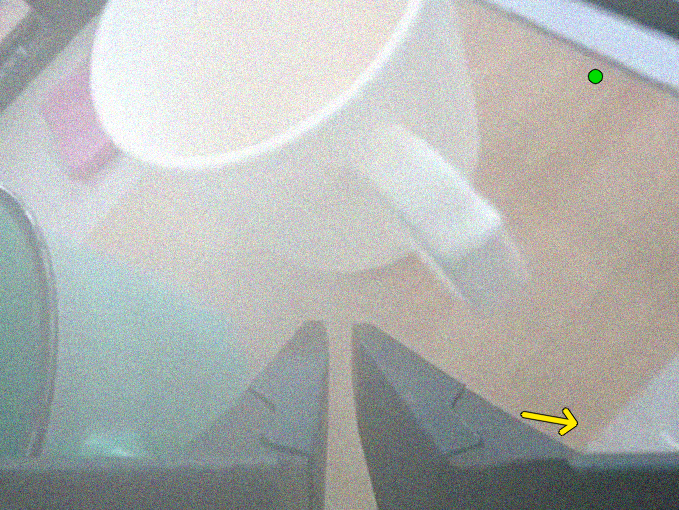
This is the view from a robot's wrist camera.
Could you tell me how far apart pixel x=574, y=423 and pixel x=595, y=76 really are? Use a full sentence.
Pixel x=574, y=423 and pixel x=595, y=76 sit about 0.106 meters from each other.
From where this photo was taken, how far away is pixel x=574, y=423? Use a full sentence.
Along the camera's viewing axis, pixel x=574, y=423 is 0.143 meters out.
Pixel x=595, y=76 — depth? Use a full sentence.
The camera is separated from pixel x=595, y=76 by 0.171 meters.
